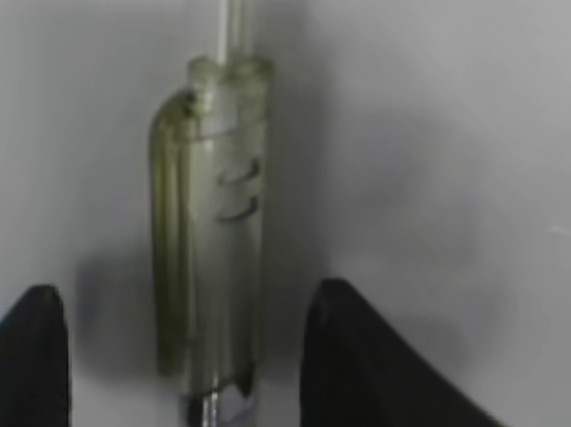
1. Does the spot at (407, 40) lie farther from the camera than the spot at (508, 373)?
No.
2. What's the distance to the pen at (212, 265) from the camera position? Use cm. Reply in plain English.
Along the camera's viewing axis, the pen at (212, 265) is 11.0 cm out.
3. Has the spot at (129, 176) got more than 8 cm of space between it and the camera?
Yes.
4. Estimate how far the pen at (212, 265) lies from the spot at (129, 176) in the physical scene. Use cm. Reply in plain English.
The real-world distance between the spot at (129, 176) and the pen at (212, 265) is approximately 1.7 cm.
5. How far off is the spot at (313, 306) from the spot at (211, 294)? Use cm. Reply in plain English.
The straight-line distance between the spot at (211, 294) and the spot at (313, 306) is 1.4 cm.
6. From where this photo was taken, how far away is the spot at (450, 299)? Use cm. Reply in plain English.
From where the picture was taken, the spot at (450, 299) is about 12.6 cm away.
7. does the spot at (211, 294) exceed 19 cm in distance from the camera
No.
8. What's the as-the-crow-flies distance from the spot at (508, 373) to the spot at (450, 299)? Use cm. Reply in plain English.
The estimated distance from the spot at (450, 299) to the spot at (508, 373) is 1.5 cm.
